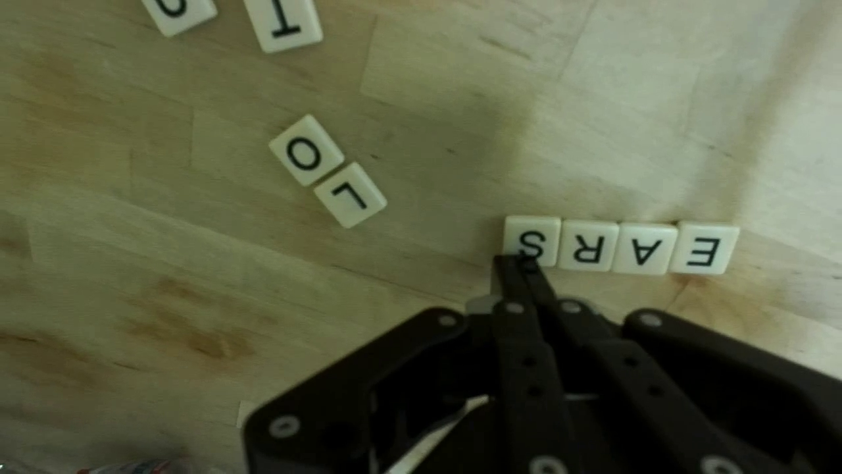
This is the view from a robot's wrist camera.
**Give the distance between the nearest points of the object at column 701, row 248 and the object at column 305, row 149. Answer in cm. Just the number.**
11

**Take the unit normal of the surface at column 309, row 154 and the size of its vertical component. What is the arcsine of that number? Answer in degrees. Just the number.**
89

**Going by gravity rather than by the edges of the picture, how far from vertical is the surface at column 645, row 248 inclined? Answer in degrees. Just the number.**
88

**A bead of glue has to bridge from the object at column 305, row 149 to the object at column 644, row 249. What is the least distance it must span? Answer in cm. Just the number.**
9

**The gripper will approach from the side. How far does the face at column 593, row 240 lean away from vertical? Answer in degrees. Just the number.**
87

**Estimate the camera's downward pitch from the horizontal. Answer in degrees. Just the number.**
58

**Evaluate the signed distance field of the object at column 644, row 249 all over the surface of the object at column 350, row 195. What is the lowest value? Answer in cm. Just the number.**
8

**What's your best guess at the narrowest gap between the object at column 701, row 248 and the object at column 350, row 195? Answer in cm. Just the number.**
10

